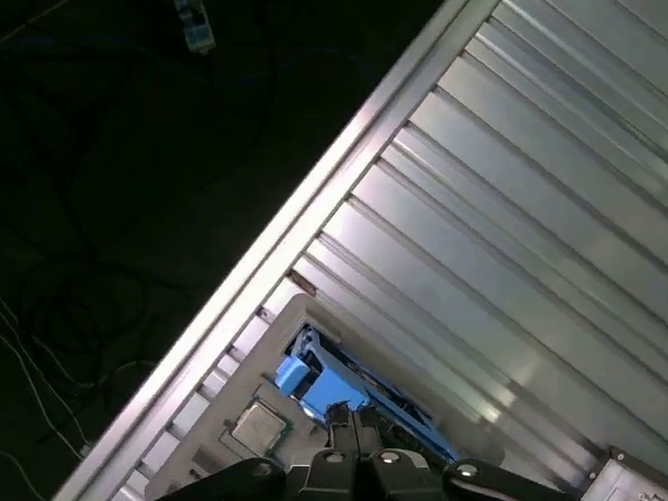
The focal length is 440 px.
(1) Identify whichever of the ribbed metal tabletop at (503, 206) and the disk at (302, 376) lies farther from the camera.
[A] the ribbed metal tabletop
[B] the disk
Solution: A
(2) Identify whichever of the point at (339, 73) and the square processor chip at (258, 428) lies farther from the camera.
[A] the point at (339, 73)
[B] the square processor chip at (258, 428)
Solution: A
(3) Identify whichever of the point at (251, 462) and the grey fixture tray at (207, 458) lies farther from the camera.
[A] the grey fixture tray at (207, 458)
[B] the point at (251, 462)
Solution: A
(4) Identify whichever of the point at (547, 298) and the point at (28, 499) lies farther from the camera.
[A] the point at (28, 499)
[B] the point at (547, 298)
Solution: A
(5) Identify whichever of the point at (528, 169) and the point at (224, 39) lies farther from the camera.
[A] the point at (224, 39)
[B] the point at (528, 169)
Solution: A
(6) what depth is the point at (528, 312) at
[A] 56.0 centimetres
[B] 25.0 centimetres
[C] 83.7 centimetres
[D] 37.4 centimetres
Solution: D
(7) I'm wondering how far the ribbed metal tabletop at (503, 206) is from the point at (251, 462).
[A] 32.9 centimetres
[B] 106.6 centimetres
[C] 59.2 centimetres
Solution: A
